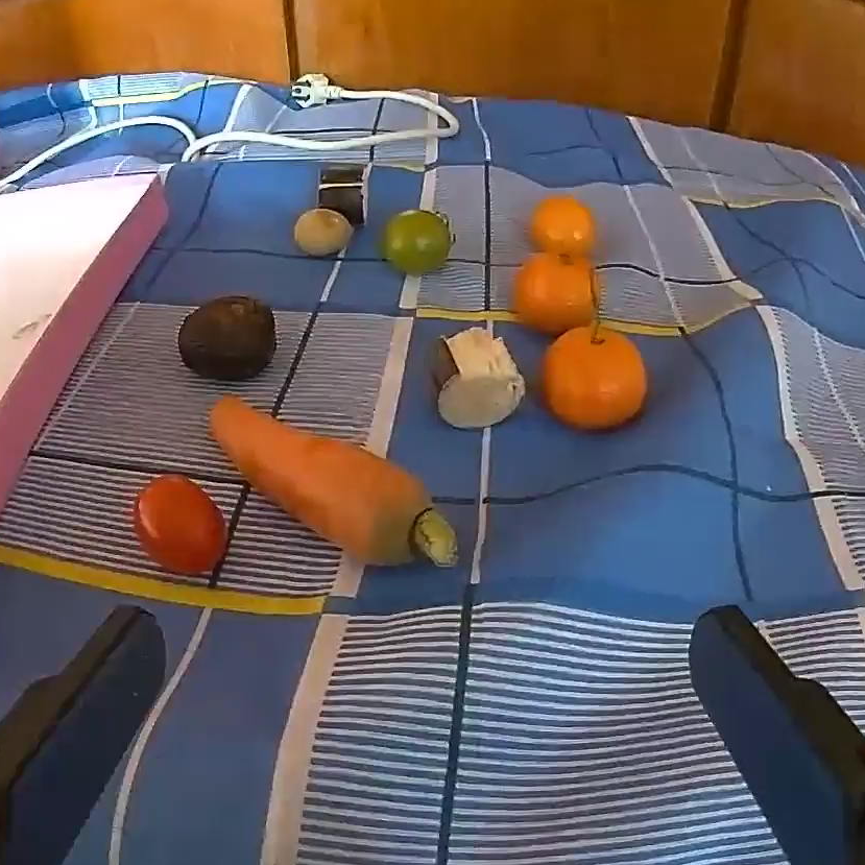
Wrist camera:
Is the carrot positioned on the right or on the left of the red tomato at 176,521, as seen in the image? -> right
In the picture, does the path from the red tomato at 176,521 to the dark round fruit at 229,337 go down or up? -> up
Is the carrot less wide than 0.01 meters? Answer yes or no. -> no
